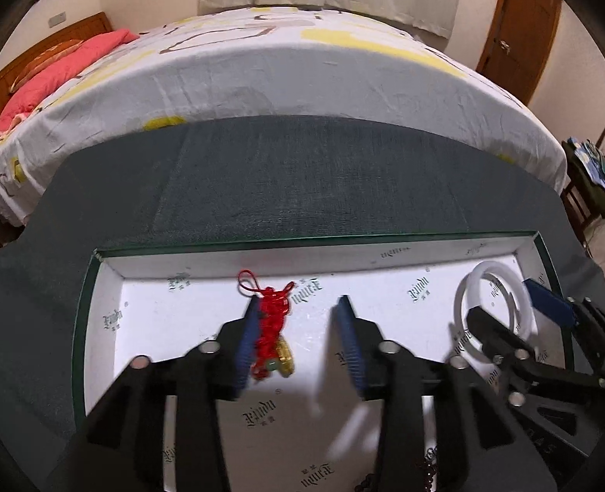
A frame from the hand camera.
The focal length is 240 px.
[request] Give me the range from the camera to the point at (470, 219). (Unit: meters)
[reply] 0.191 meters
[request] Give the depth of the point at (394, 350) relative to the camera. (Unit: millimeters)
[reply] 76 millimeters
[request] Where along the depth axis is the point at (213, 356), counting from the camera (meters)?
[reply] 0.074 meters
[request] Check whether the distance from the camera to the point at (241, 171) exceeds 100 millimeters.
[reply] Yes
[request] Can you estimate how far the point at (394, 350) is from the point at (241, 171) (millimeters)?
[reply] 189 millimeters
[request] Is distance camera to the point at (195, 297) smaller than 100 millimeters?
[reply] No
